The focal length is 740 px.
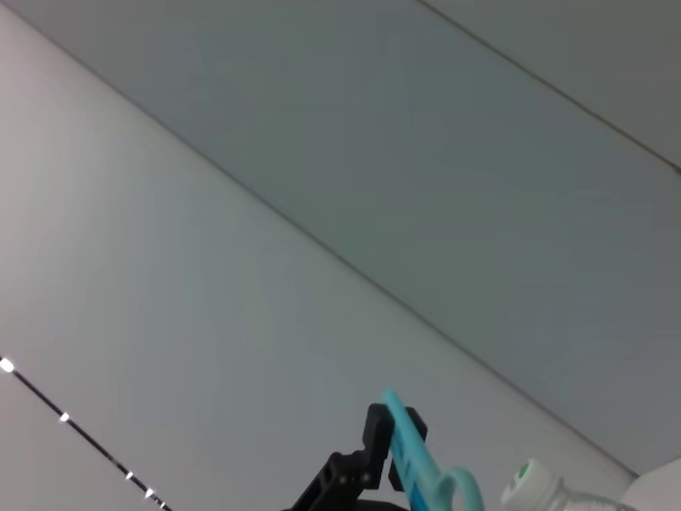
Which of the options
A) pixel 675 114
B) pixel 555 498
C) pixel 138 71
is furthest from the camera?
pixel 138 71

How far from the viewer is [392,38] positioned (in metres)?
0.633

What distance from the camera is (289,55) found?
29.07 inches

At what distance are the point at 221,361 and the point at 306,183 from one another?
23.6cm

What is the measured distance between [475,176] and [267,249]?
0.352 meters

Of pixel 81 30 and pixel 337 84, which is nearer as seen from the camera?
pixel 337 84

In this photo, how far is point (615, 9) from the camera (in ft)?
1.604

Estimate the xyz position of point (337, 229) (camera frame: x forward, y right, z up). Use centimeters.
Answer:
(90.2, -0.4, 3.2)

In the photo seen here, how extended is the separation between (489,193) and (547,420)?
333 mm

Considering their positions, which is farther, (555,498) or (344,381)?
(344,381)

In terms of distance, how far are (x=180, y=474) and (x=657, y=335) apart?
1.707ft

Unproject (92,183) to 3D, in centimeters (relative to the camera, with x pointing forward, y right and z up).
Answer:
(98.6, -32.6, 9.5)

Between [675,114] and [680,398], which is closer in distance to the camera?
[675,114]

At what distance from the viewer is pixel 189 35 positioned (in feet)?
2.715

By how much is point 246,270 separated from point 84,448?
277mm

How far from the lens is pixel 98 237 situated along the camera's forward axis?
0.955 metres

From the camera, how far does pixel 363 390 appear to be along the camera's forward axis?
0.882 metres

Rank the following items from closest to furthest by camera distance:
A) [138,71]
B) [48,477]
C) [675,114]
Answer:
1. [675,114]
2. [48,477]
3. [138,71]

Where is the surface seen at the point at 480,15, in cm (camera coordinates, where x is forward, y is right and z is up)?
(56.1, 10.5, 18.1)

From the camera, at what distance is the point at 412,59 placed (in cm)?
63.5

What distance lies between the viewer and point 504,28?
55.4cm

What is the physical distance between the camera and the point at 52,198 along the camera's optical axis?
3.202ft

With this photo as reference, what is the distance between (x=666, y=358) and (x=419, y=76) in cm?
34.0
